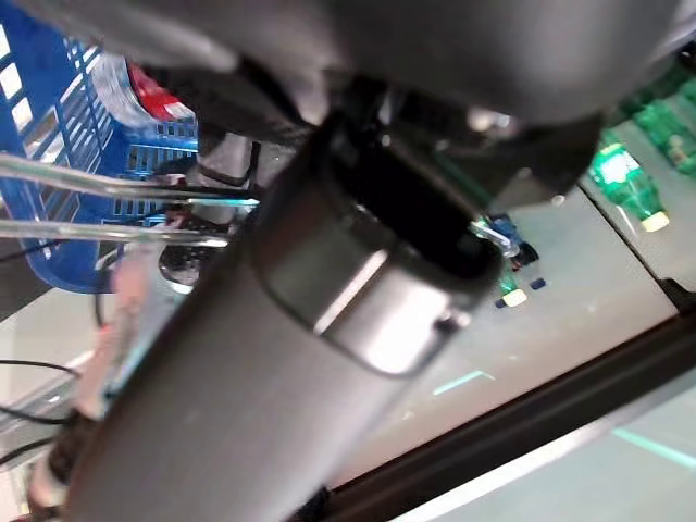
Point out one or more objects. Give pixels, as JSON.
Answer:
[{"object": "blue basket wall", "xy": [44, 131]}]

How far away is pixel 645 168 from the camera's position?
71.0 centimetres

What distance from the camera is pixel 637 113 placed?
2.329 ft

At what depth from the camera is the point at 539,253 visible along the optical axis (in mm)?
727

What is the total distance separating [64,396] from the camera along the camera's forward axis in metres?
0.58

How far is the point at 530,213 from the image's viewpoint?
75.3 cm
